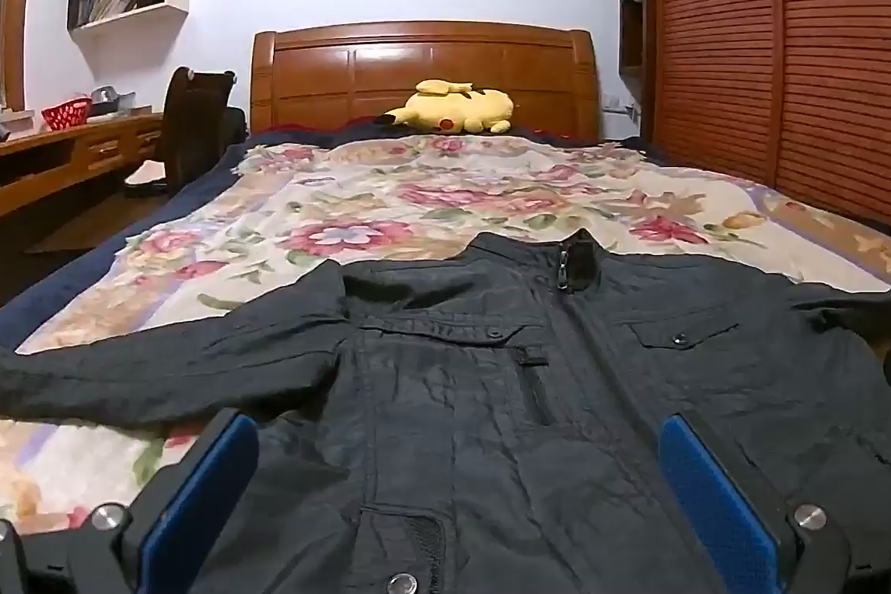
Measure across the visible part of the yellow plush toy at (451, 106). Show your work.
Real span: about 39.4 cm
Edge pixels: (406, 103), (512, 112)
Span in the image = sqrt((512 - 406)^2 + (112 - 103)^2) = 106 px
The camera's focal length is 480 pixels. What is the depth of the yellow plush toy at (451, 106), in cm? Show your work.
Distance = focal length * real span / span in the image = 480 * 39.4 / 106 = 178.4 cm
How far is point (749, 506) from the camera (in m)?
0.067
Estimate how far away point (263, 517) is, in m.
0.208
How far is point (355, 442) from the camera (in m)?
0.285
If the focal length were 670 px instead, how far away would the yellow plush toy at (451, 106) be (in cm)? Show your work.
Distance = focal length * real span / span in the image = 670 * 39.4 / 106 = 249.0 cm
